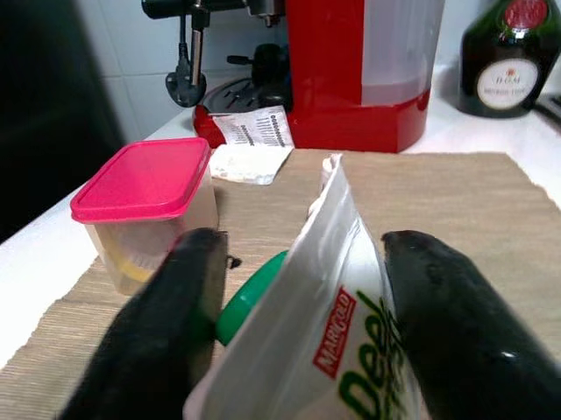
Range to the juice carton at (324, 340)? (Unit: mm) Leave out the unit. 69
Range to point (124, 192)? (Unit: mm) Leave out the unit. 190
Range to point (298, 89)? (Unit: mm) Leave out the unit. 340
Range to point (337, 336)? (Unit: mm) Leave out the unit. 71
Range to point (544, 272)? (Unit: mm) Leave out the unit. 202
